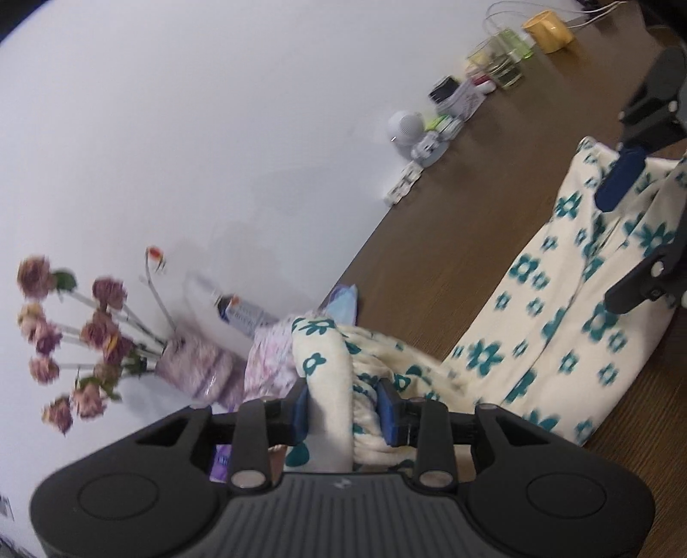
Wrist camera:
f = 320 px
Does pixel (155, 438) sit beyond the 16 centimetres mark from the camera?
No.
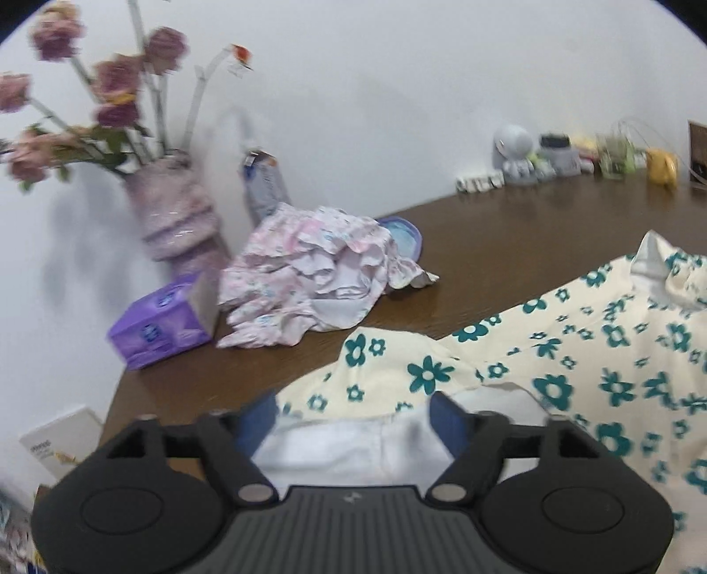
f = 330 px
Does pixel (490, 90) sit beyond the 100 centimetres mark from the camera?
No.
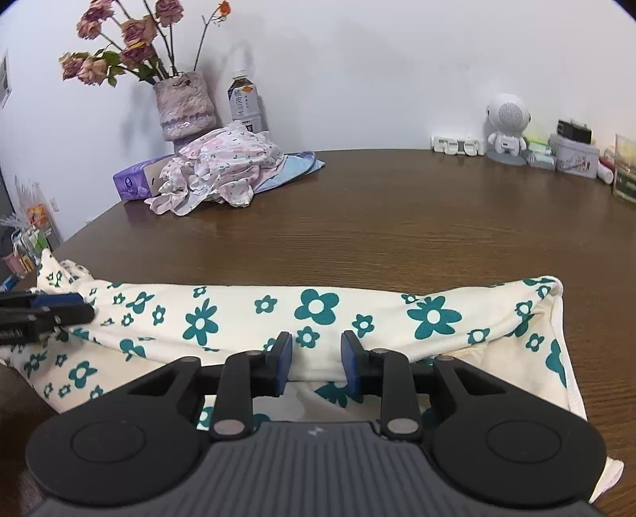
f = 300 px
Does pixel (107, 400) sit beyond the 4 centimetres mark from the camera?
Yes.
